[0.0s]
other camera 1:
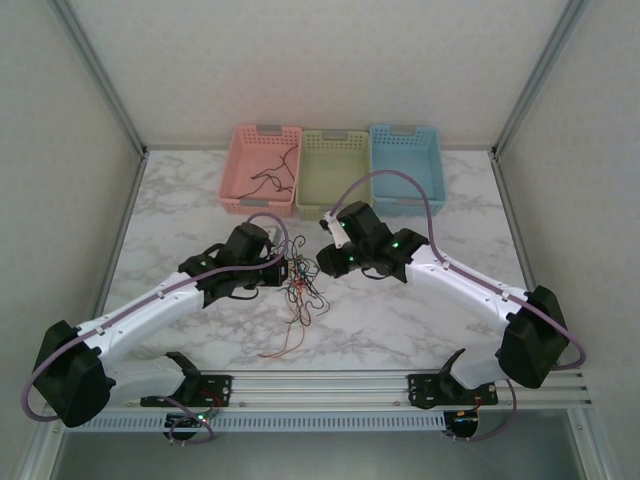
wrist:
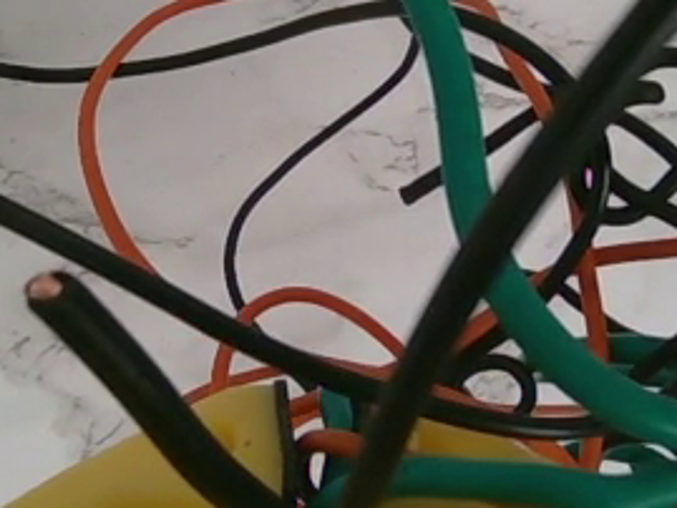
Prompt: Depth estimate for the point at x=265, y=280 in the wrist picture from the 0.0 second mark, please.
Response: Roughly 229mm.

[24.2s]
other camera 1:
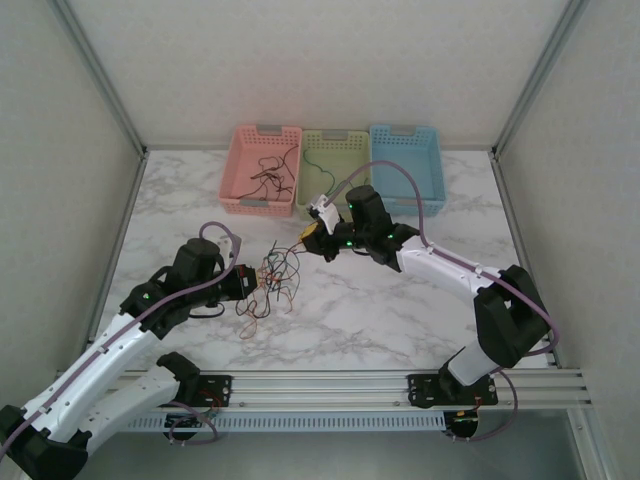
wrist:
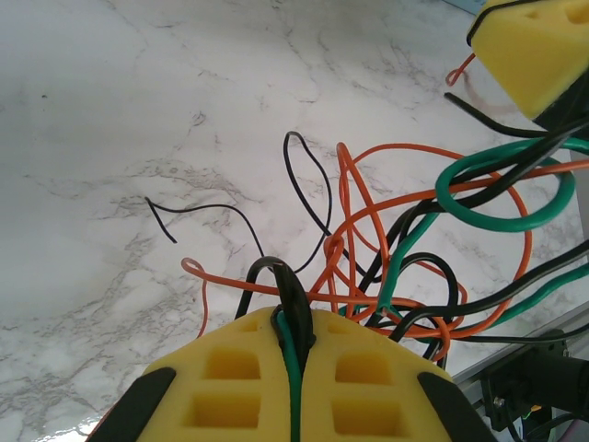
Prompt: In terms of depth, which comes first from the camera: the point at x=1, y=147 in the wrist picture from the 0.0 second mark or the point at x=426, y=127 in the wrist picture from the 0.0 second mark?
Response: The point at x=1, y=147 in the wrist picture from the 0.0 second mark.

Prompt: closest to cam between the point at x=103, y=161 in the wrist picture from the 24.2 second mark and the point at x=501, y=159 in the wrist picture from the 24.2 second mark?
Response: The point at x=501, y=159 in the wrist picture from the 24.2 second mark.

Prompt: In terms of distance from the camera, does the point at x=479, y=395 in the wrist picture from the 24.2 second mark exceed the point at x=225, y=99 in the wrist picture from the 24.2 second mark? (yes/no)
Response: Yes.

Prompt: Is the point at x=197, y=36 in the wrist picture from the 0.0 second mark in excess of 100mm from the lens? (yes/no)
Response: Yes.

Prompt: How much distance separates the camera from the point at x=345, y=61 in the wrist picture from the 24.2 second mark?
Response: Roughly 352mm.

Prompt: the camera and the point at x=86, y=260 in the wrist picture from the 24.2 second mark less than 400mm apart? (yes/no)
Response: Yes.

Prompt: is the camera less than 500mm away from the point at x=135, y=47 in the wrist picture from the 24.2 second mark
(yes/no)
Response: Yes.

